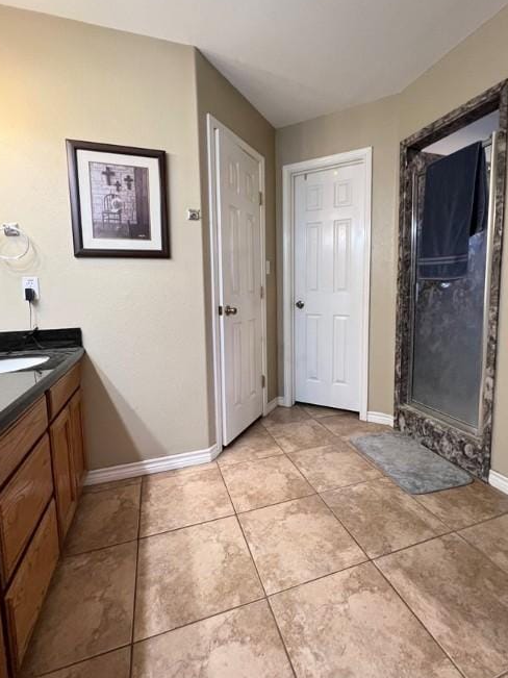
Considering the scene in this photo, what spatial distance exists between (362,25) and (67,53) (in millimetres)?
1503

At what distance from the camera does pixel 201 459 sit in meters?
2.13

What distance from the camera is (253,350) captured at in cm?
258

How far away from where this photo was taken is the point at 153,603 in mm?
1239

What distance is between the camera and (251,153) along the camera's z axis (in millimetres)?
2352

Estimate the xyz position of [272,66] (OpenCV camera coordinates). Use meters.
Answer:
(0.11, -1.66, 1.90)

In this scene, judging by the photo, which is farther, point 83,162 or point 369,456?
point 369,456

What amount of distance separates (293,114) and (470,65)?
120 centimetres

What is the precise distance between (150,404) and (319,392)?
1495 millimetres

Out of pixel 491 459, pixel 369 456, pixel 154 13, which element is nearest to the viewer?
pixel 154 13

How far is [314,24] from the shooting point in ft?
5.16

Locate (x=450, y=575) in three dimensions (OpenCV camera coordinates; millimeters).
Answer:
(750, 894, 1284)

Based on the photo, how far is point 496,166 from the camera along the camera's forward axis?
1.62 metres

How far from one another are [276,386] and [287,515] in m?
1.43

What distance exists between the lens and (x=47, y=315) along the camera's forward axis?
1.76 metres

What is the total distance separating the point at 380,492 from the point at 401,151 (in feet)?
7.21

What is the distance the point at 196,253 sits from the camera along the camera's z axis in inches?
75.7

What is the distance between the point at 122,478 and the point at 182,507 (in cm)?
49

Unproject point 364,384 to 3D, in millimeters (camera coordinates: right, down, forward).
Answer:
(895, 359, 2642)

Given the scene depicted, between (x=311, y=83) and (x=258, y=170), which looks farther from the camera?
(x=258, y=170)

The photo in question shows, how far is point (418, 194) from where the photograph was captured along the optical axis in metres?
2.19

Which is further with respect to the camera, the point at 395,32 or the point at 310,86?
the point at 310,86

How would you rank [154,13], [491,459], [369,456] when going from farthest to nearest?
[369,456], [491,459], [154,13]
